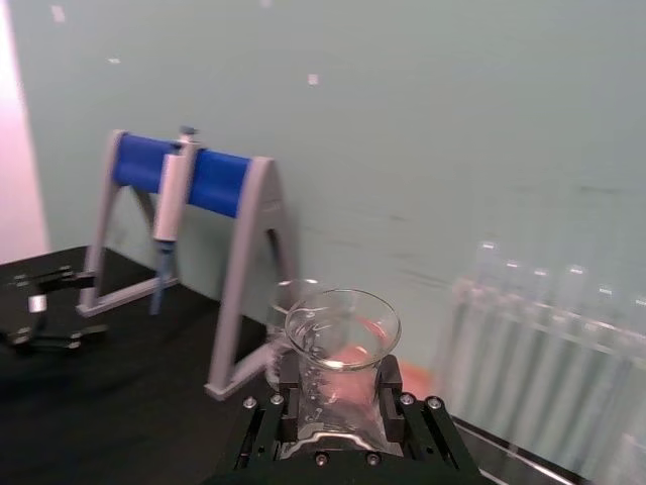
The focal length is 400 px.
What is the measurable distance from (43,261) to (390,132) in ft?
2.33

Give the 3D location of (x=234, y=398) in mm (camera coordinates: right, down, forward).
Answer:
(-100, 182, 462)

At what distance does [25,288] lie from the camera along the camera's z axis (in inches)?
15.45

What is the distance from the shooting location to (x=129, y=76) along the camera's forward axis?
0.67m

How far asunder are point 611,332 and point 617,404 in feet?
0.25

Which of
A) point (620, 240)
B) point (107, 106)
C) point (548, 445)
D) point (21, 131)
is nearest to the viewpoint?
point (620, 240)

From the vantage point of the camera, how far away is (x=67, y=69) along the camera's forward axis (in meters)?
0.78

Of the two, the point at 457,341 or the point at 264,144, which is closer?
the point at 457,341

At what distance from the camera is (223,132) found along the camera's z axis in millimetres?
574

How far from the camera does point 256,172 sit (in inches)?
16.57

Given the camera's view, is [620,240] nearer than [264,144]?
Yes

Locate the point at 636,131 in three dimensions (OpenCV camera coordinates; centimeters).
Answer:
(24.9, -8.7, 31.0)

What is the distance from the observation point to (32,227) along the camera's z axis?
1.01 m

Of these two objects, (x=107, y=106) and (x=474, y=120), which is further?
(x=107, y=106)

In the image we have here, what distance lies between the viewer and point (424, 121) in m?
0.40

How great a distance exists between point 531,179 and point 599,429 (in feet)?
0.81

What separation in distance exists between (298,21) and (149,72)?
0.31 meters

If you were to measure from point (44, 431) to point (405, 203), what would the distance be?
1.440ft

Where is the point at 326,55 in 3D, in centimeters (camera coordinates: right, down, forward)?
(0.7, -21.3, 44.8)

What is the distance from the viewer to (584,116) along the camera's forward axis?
326 mm

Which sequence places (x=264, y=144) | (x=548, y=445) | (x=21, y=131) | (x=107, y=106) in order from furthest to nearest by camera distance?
(x=21, y=131), (x=107, y=106), (x=264, y=144), (x=548, y=445)

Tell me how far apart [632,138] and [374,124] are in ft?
0.75

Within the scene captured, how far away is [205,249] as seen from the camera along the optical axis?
0.66m
